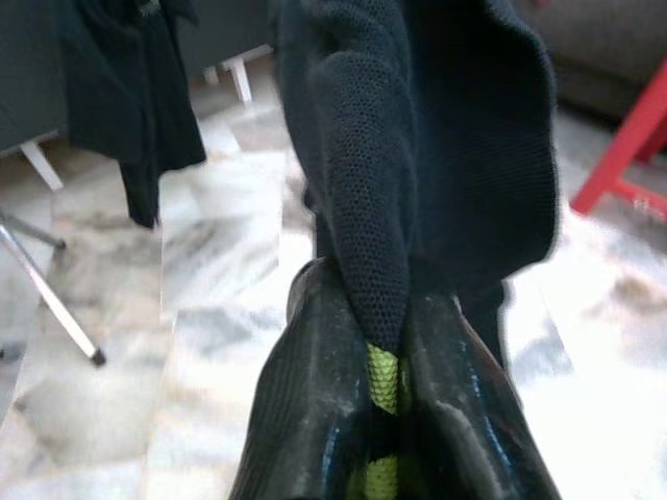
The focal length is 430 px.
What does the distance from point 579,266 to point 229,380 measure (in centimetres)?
85.5

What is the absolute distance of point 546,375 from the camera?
84.2cm

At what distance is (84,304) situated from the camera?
1.002 metres

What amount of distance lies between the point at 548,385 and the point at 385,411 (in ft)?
2.967

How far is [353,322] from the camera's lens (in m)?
0.064

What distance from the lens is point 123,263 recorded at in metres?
1.088

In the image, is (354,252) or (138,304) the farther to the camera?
(138,304)

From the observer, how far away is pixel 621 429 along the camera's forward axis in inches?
30.67

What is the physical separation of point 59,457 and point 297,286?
3.127 ft

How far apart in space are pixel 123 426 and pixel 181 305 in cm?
28.0

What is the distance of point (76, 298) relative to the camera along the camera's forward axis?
3.342 ft

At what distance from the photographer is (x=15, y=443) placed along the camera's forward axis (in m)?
0.802

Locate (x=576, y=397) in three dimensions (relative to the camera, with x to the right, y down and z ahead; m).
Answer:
(0.470, 0.290, 0.813)

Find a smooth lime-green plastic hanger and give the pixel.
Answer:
[383,377]

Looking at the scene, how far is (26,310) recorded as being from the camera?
3.288 feet

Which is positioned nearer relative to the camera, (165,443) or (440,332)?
(440,332)

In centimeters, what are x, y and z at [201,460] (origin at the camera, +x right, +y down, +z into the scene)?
(-24.7, 38.9, 76.4)

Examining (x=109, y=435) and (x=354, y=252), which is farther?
(x=109, y=435)
